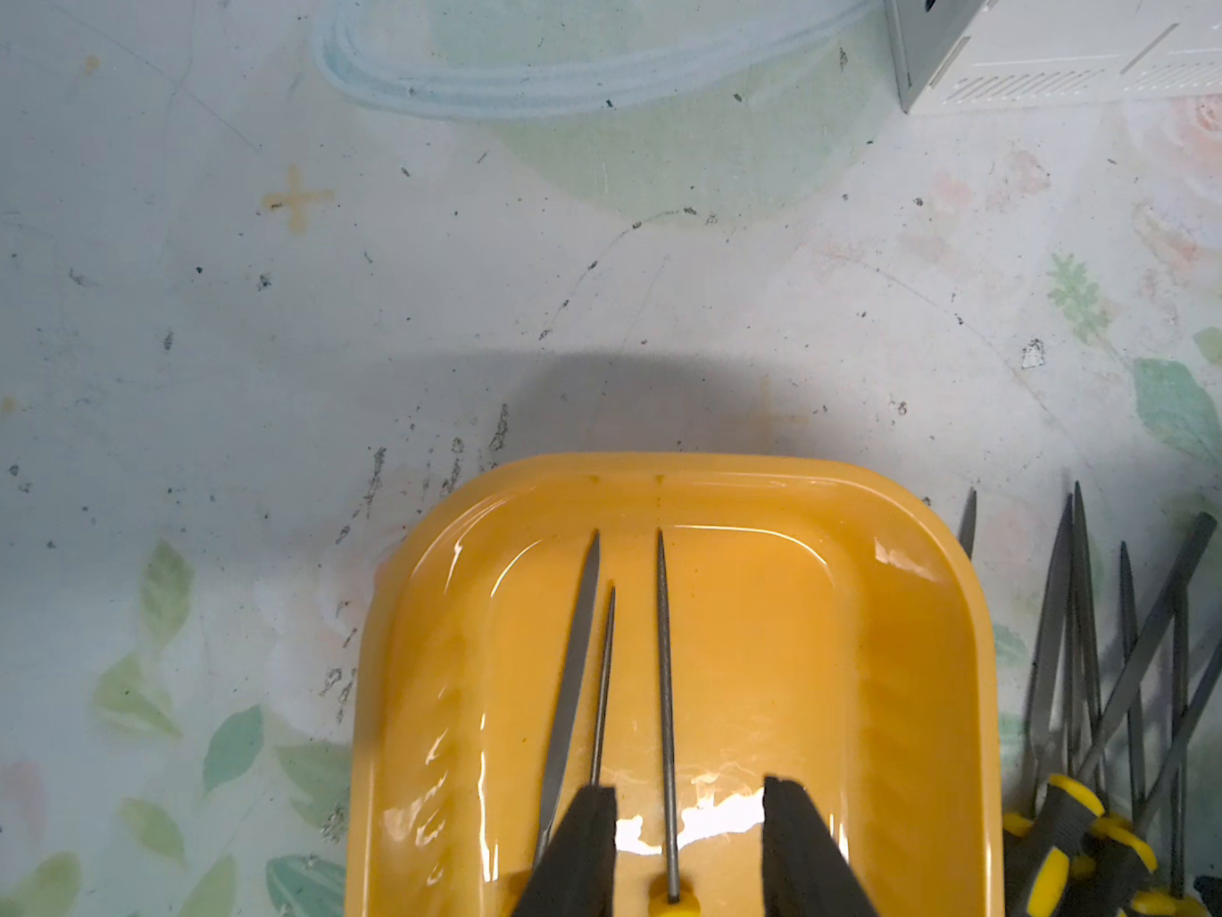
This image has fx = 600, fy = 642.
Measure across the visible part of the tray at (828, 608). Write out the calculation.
Real size ≈ 16.5 cm
Edge pixels: (357, 701), (996, 701)
Size in the image = 996 − 357 = 639 px
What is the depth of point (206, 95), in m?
0.218
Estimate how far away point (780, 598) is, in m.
0.223
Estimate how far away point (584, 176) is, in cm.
23.0
